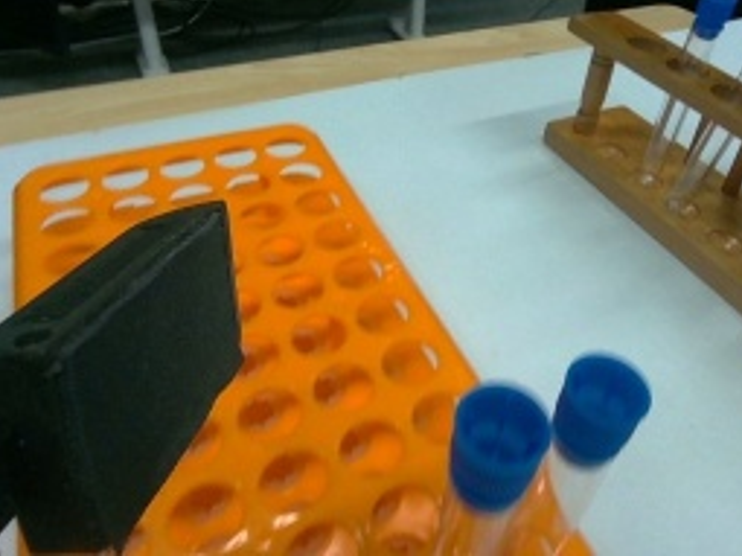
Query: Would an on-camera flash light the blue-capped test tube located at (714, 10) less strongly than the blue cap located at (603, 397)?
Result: yes
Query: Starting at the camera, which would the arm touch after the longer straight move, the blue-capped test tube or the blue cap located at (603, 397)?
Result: the blue-capped test tube
